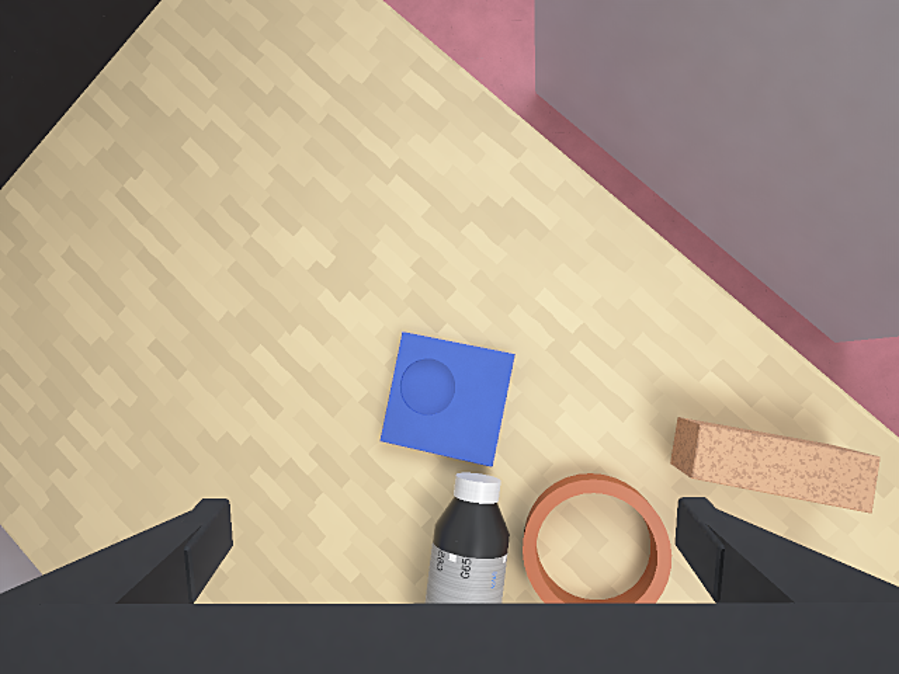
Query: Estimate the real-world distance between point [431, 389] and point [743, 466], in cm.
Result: 20.2 centimetres
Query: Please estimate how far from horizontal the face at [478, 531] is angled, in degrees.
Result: 32 deg
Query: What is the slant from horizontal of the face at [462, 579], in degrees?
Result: 0 deg
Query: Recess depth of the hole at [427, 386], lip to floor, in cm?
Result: 0.4 centimetres
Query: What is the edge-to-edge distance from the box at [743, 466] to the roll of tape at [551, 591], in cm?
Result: 2.8 centimetres
